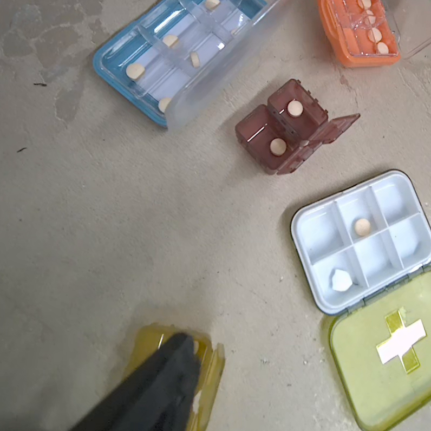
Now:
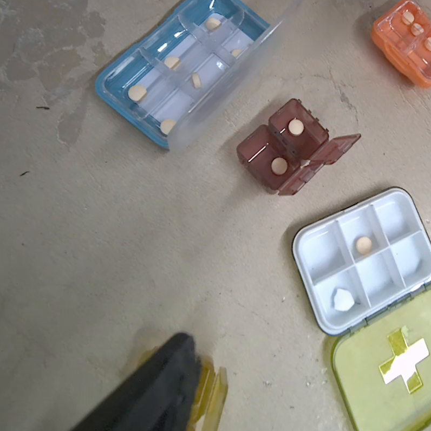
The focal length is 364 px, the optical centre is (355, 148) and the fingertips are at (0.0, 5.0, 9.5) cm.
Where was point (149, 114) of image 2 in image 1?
[147, 93]
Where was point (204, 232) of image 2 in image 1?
[203, 211]
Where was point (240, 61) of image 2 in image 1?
[237, 40]
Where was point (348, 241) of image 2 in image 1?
[346, 222]
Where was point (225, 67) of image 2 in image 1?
[223, 47]
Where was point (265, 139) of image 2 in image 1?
[264, 120]
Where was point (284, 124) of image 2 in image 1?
[283, 104]
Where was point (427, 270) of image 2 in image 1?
[425, 252]
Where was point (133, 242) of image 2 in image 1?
[131, 220]
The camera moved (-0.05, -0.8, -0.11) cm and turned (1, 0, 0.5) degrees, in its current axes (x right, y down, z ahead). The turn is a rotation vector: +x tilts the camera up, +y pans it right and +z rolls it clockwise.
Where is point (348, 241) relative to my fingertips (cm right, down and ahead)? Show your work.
Same point in image 1: (346, 222)
Lens distortion: small
Without the rotation = (346, 222) rotated by (-1, 0, -0.5) degrees = (347, 229)
Shift in y = 229 - 241 = -12 px
Pixels from centre = 229 - 148 = 81 px
Depth = (focal length · move down - pixels from centre · move ahead) / shift = (364 · (-0.8) - 81 · (-0.11)) / (-12) = (-291.2 - (-8.91)) / (-12) = -282.29 / (-12) = 23.5 cm
Right of the camera ≈ -0.4 cm
Down from the camera ≈ 5.6 cm
Offset = (right, down, depth) - fingertips = (-0.4, 5.6, 23.5) - (0.0, 5.0, 9.5) = (-0.4, 0.6, 14.0) cm
Between the fingers? no
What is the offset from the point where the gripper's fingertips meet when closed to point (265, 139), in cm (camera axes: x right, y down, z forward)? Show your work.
Same point in image 1: (264, 120)
Lens distortion: small, but non-square pixels can throw off triangulation
Depth ≈ 24.6 cm
Right of the camera = (x - centre x) · depth / focal length = (265 - 355) · 24.6 / 364 = -6.1 cm
Down from the camera = (y - centre y) · depth / focal length = (139 - 148) · 24.6 / 364 = -0.6 cm
Offset = (right, down, depth) - fingertips = (-6.1, -0.6, 24.6) - (0.0, 5.0, 9.5) = (-6.1, -5.6, 15.1) cm
Between the fingers? no
